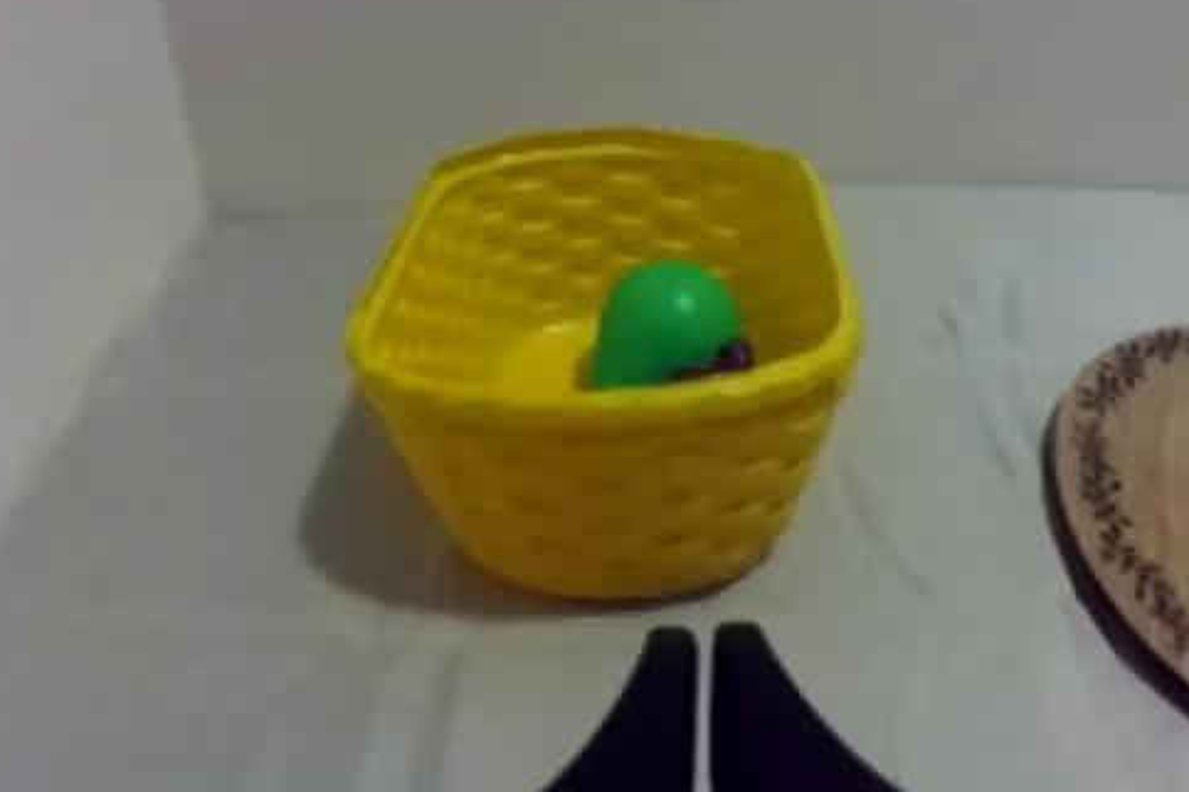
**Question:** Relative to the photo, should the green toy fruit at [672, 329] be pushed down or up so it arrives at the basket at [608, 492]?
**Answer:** down

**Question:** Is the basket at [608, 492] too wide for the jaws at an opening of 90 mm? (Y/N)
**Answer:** Y

